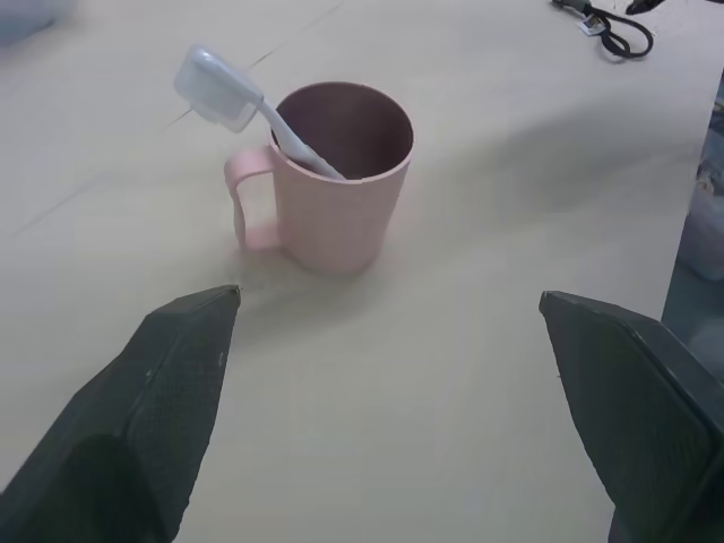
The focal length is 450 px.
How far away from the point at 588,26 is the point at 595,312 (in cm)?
52.4

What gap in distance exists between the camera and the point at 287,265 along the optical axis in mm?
289

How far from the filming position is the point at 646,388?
0.221ft

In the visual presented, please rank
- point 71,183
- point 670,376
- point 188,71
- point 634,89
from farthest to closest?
point 634,89
point 71,183
point 188,71
point 670,376

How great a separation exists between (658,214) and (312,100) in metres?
0.28

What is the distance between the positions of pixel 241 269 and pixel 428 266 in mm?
121

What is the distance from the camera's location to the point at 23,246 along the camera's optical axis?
285mm

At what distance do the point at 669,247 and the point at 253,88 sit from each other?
0.31 m

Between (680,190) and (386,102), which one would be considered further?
(680,190)

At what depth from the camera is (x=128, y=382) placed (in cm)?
6.2

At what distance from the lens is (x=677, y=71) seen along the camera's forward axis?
1.461 ft

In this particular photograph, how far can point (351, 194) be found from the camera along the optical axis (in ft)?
0.74

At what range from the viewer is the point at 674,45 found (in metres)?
0.47

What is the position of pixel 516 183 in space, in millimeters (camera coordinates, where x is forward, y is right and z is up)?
(344, 119, 69)

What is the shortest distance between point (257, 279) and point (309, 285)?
3.3 cm

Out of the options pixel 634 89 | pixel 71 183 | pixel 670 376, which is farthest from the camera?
pixel 634 89

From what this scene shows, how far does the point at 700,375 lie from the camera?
0.06 m

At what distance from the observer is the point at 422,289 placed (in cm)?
28.8

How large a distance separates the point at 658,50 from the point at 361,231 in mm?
430

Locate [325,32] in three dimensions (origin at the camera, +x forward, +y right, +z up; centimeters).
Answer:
(43.3, -3.6, 23.6)

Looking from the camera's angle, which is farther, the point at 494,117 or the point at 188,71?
the point at 494,117

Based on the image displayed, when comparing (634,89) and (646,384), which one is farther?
(634,89)

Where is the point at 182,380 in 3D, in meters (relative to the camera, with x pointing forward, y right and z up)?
(0.070, -0.028, -0.017)
